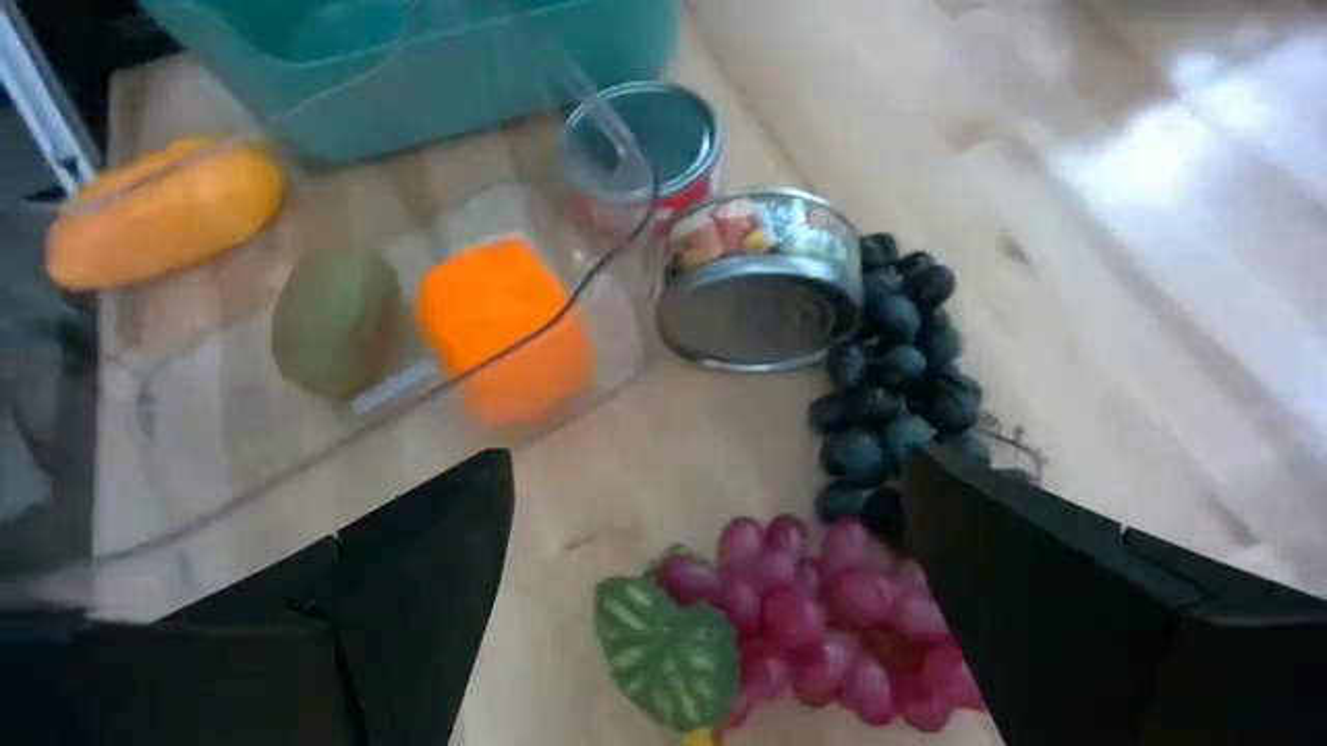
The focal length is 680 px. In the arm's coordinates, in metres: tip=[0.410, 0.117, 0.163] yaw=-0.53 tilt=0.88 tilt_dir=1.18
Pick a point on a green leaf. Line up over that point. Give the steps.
Green leaf: at (672, 653)
Going straight down, the gripper lands at: (752, 615)
Gap right in the picture ~ -0.024 m
Gap up in the picture ~ -0.012 m
Picture right, in the arm's axes = (cos(yaw), sin(yaw)) = (cos(-0.53), sin(-0.53)) = (0.863, -0.506)
Picture up, in the arm's axes = (-sin(yaw), cos(yaw)) = (0.506, 0.863)
Move = gap right * picture right + gap up * picture up = -0.024 * (0.863, -0.506) + (-0.012) * (0.506, 0.863) = (-0.027, 0.002) m
Target = tip + move = (0.410, 0.117) + (-0.027, 0.002) = (0.383, 0.119) m
Distance to move = sqrt((-0.027)**2 + 0.002**2) = 0.027 m
Lined up before the move (within 0.02 m)? 0.027 >= 0.02, so no
